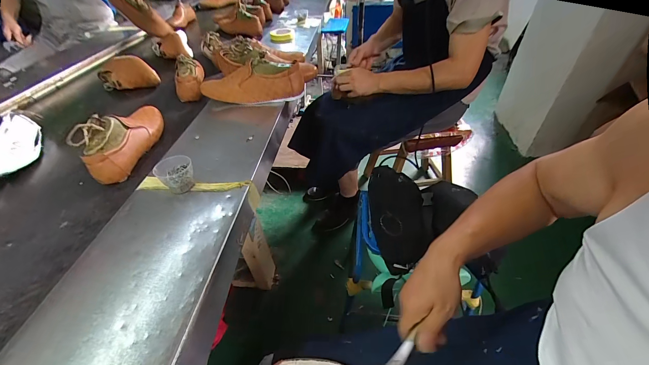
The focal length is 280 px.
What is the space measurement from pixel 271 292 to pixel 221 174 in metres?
0.666

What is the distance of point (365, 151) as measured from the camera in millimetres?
1033

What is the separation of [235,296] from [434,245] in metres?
0.870

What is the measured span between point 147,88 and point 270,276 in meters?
0.815

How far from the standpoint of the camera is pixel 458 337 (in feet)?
1.337

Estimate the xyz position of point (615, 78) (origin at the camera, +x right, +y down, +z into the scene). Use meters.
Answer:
(1.339, -0.477, 1.275)

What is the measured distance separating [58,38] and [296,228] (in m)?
1.645

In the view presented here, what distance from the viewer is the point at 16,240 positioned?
1.691 feet

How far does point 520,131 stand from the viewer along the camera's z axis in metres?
1.647

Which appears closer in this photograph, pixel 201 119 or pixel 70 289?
pixel 70 289

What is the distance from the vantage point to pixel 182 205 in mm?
505

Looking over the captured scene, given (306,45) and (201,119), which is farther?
(306,45)

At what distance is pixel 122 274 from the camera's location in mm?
402

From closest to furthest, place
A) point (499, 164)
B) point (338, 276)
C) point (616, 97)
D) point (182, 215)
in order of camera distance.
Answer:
point (182, 215) < point (338, 276) < point (616, 97) < point (499, 164)

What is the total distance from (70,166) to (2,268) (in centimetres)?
29.9

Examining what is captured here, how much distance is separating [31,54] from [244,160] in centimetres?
174.9

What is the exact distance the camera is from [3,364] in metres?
0.332

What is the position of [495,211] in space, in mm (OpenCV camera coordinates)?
(240, 40, 389)

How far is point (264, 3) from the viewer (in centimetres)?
157.2

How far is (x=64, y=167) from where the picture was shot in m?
0.694

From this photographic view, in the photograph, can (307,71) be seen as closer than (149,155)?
No

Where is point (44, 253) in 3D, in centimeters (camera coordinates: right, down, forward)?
(-49.3, 12.5, 48.7)

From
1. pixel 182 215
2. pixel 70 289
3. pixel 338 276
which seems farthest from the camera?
pixel 338 276
